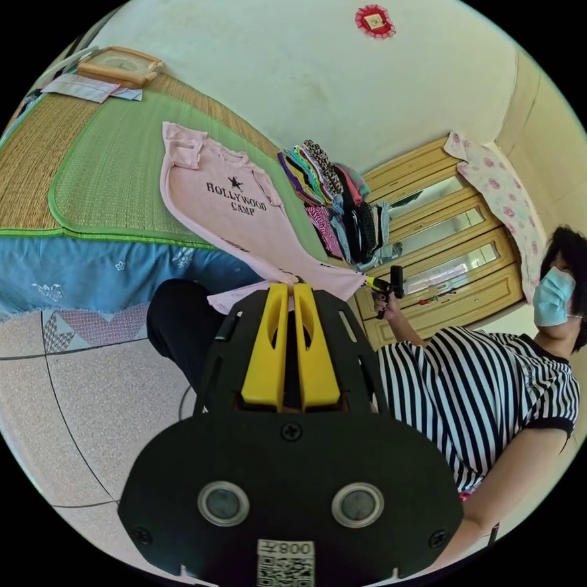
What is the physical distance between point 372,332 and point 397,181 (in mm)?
2390

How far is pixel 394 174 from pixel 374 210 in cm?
101.8

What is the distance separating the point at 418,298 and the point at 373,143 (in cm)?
236.2

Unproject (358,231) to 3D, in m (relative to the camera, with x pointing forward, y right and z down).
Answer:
(2.219, 0.827, -0.789)

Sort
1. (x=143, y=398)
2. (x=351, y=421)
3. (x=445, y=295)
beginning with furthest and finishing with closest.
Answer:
(x=445, y=295) → (x=143, y=398) → (x=351, y=421)

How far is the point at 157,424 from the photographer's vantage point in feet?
2.648

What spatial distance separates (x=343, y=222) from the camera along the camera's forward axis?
2285 millimetres

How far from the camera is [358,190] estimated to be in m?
2.207

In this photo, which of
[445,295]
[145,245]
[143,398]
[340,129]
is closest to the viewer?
[145,245]

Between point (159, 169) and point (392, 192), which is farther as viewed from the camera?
point (392, 192)

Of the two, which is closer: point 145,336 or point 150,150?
point 150,150

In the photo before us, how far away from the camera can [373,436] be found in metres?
0.045

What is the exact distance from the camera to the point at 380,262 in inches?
105.53

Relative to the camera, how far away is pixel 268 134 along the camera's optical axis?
1.572 meters

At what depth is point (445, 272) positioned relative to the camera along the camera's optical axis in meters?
2.172

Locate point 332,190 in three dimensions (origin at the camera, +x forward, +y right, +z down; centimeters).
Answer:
(174.8, 40.7, -106.6)

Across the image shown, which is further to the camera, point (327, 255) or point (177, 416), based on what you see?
point (327, 255)

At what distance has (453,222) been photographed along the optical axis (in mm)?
2040

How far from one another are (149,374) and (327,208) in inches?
92.37

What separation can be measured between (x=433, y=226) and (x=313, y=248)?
2.154 m

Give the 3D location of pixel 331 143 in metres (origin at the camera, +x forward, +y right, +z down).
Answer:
(1.918, 0.500, -1.941)

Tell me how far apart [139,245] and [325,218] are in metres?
1.862

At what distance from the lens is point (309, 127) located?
160.4cm
